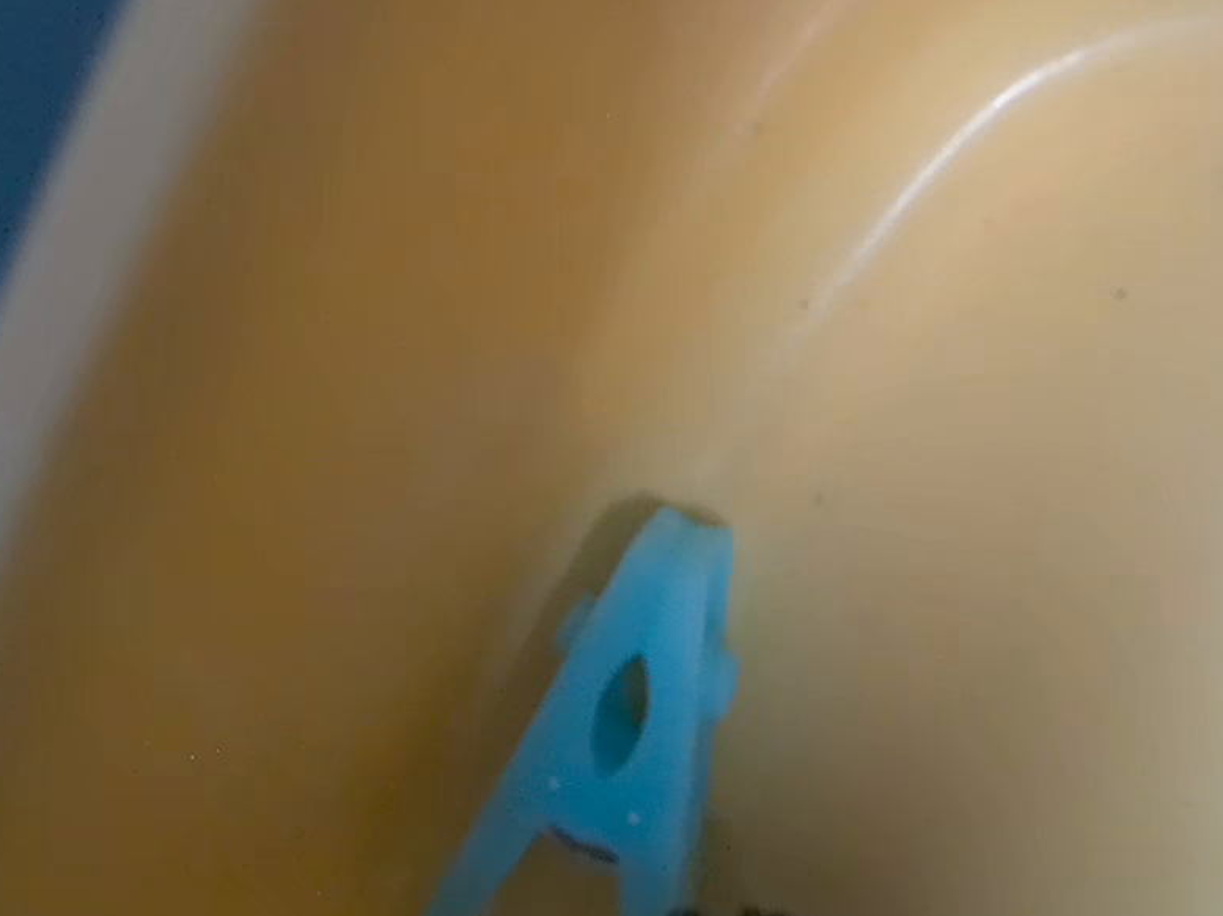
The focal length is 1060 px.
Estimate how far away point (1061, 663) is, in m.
0.09
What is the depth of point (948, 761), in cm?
9.4
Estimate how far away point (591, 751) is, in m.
0.09
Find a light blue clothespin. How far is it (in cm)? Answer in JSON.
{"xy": [605, 775], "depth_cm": 9.4}
